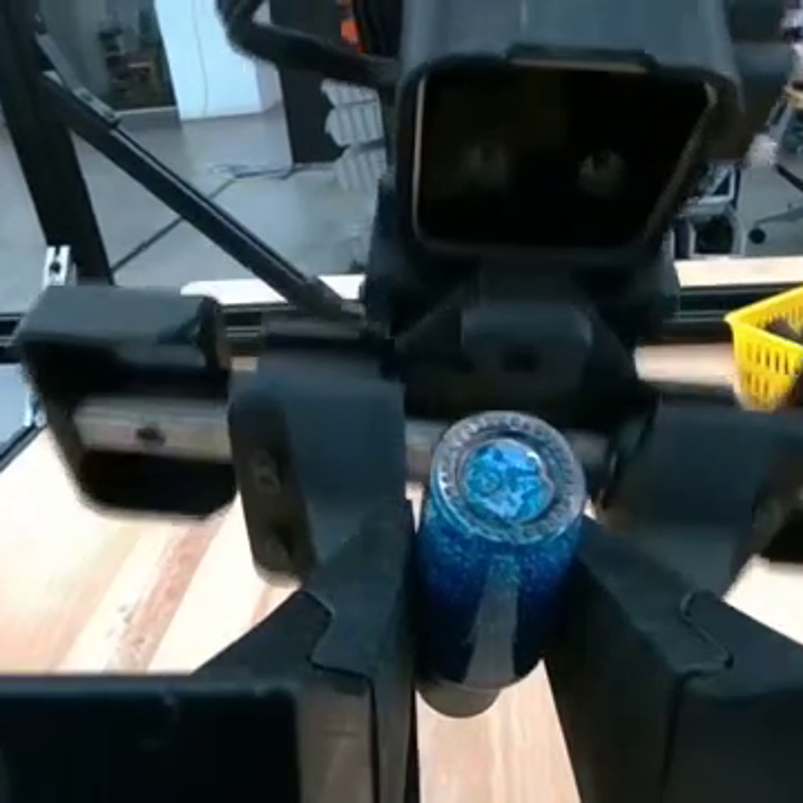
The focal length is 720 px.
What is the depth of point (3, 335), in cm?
68.9
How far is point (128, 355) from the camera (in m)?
0.132
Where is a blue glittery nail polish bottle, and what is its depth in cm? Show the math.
Pixel: (507, 491)
Edges: (419, 551), (565, 579)
Size in pixels = sqrt((565 - 419)^2 + (579 - 551)^2) = 149 px
Physical size ≈ 1.7 cm
Distance = focal length * physical size / size in pixels = 720 * 1.7 / 149 = 8.2 cm
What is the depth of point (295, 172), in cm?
433.0
